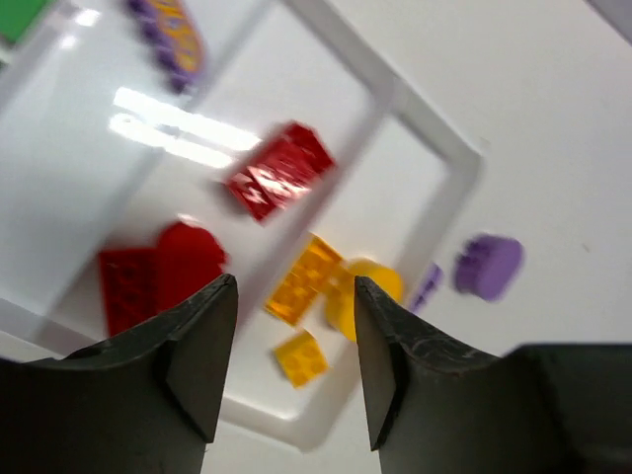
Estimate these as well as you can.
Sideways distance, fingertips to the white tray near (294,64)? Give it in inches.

Left: 0.2 inches

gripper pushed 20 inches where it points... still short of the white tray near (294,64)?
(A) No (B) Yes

A

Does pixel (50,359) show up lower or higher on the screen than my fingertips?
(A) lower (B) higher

A

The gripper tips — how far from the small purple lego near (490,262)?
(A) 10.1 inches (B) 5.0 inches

A

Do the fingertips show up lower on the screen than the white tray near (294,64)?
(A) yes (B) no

A

